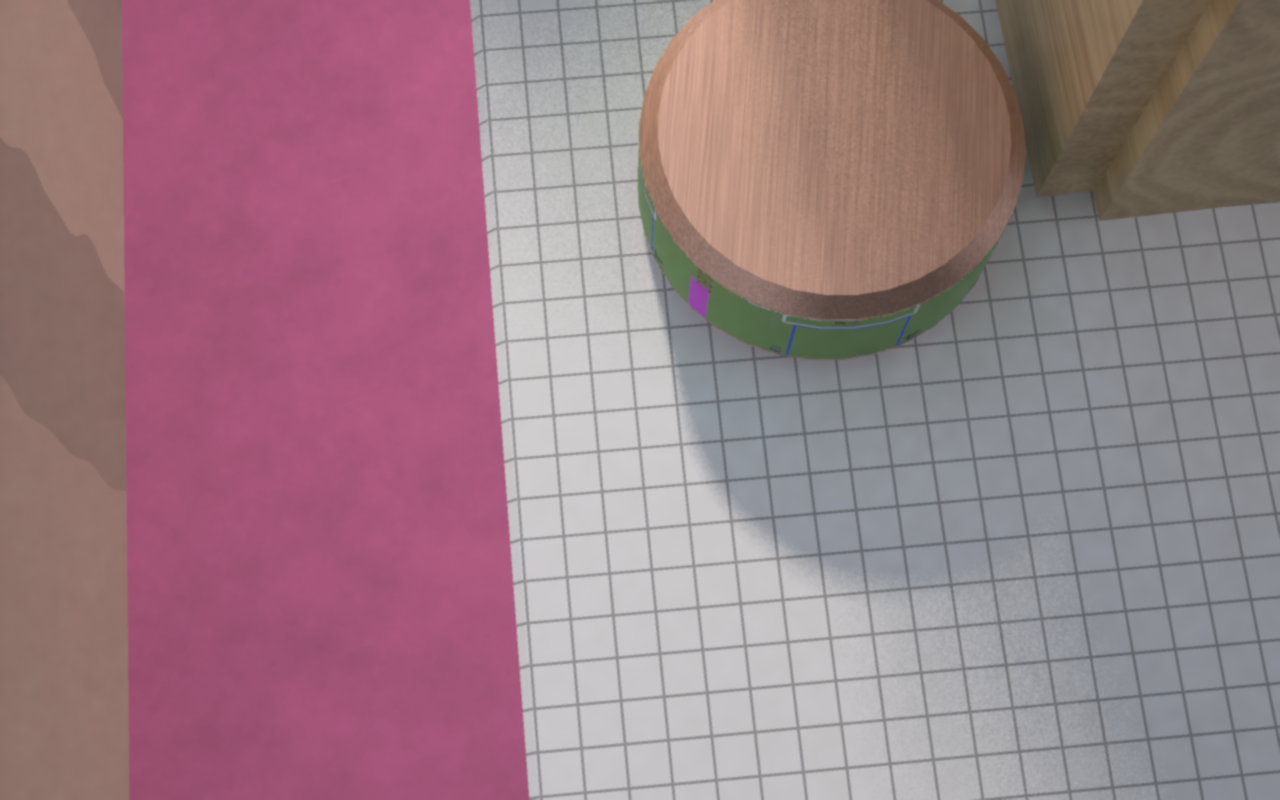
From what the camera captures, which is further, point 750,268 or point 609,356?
point 609,356

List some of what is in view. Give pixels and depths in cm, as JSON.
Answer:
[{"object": "can", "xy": [827, 169], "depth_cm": 39.3}]

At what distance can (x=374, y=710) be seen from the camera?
1.271 m

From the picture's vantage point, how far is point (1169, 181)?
1.344ft

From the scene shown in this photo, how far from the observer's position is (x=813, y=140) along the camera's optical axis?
39.5 centimetres

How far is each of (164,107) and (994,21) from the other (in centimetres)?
107.6

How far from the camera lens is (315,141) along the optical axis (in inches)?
55.21

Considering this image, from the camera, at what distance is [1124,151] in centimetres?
40.4

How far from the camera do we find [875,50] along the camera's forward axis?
1.317 feet

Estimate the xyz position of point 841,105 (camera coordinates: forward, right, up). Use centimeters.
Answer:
(39.7, 4.4, 6.4)

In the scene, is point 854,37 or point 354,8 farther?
point 354,8

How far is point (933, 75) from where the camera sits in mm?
400

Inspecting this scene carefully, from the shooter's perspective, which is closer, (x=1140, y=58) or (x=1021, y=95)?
(x=1140, y=58)

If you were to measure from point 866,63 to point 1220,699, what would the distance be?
15.9 centimetres

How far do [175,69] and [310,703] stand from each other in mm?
510

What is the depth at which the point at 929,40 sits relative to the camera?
402 mm

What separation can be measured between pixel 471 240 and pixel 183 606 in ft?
1.126

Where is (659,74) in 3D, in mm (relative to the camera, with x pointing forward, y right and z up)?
(401, 4, 72)
